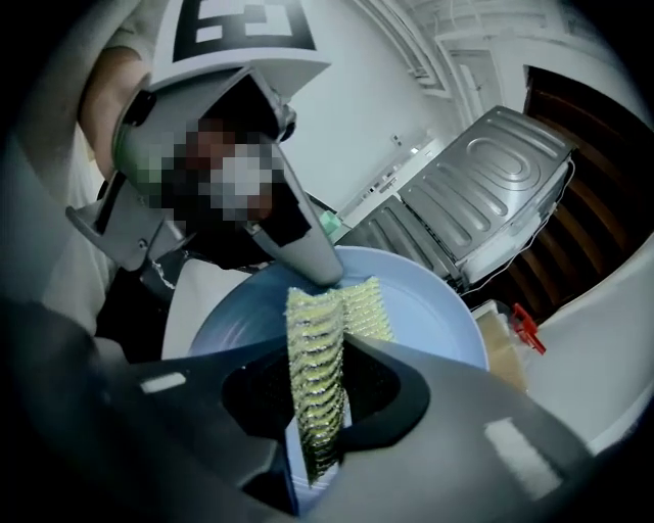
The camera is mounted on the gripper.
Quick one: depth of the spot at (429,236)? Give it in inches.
22.0 in
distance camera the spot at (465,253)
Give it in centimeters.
44.2 cm
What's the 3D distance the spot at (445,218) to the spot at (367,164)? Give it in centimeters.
194.2 cm
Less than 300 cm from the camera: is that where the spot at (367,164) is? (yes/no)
Yes
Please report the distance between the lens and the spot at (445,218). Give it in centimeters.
52.5 cm
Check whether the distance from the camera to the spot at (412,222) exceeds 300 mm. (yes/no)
Yes
